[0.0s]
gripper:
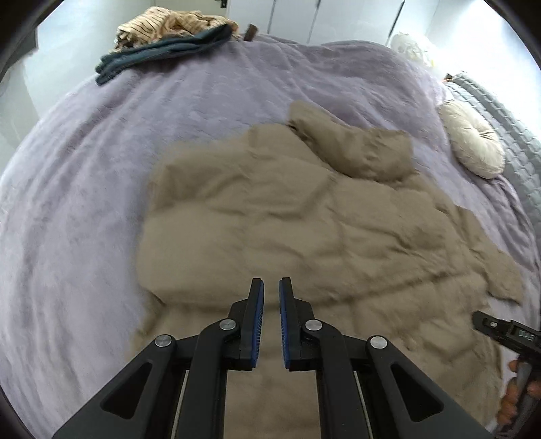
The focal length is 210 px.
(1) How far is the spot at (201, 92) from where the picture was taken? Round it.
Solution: 33 cm
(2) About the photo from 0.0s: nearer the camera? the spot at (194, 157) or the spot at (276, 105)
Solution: The spot at (194, 157)
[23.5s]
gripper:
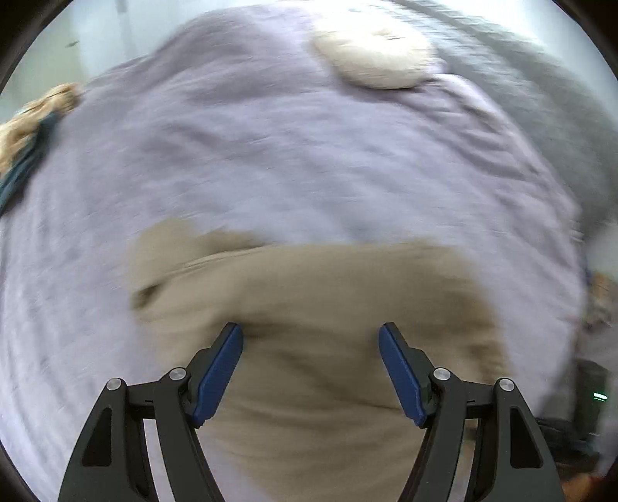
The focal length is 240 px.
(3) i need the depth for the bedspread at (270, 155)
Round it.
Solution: 37 cm
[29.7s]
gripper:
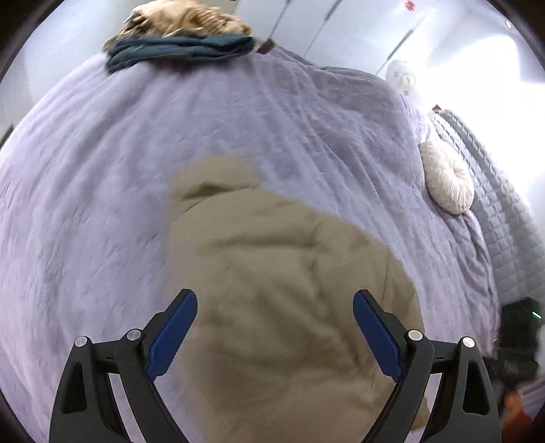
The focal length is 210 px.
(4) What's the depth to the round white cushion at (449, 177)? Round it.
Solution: 65 cm
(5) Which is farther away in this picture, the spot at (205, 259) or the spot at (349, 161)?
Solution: The spot at (349, 161)
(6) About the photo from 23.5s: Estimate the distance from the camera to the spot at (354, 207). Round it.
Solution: 34 cm
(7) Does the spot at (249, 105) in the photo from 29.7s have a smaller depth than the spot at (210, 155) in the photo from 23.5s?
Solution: No
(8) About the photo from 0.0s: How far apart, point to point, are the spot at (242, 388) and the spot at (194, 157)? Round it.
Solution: 21 cm
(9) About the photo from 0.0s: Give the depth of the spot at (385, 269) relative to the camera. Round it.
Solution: 19 cm
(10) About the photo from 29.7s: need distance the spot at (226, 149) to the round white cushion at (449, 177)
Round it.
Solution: 90 cm
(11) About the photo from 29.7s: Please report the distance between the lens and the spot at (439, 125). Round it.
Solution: 102 cm
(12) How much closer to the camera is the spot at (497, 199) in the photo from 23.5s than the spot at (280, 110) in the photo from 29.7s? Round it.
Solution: 12 cm
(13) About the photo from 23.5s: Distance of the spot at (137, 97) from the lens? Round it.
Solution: 38 cm
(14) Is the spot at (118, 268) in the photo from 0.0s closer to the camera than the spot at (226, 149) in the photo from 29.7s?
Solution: Yes
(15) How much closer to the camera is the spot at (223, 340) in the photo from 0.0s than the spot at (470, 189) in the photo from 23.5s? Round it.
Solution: 34 cm
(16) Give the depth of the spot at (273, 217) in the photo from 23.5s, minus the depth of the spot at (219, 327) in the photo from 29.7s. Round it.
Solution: 17 cm
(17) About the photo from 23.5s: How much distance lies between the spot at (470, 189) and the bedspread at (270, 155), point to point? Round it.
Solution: 41 cm
